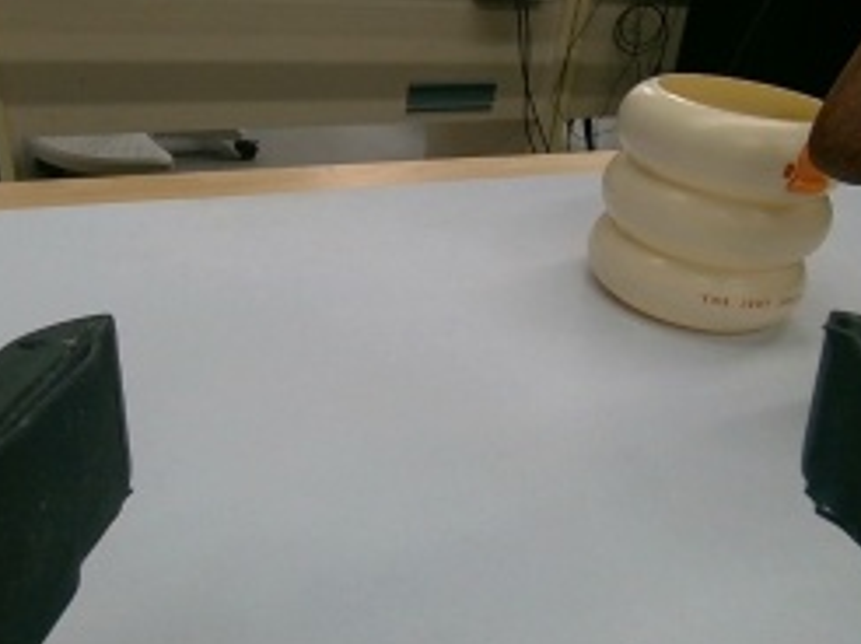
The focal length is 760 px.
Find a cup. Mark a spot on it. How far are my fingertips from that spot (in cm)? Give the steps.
Where the fingertips would meet: pixel (447, 351), depth ≈ 11.4 cm
Cup: pixel (705, 204), depth ≈ 32.2 cm
Ahead = object depth - fingertip depth = 32.2 - 11.4 = 20.8 cm
Right of the fingertips ≈ 12.7 cm
Down from the fingertips ≈ -4.9 cm
Distance = √(ahead² + right² + down²) = √(20.8² + 12.7² + (-4.9)²) = 24.9 cm
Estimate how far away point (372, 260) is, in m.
0.384
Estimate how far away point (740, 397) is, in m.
0.304
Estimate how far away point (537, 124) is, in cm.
174.6
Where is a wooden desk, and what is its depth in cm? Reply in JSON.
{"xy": [306, 40], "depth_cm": 145.6}
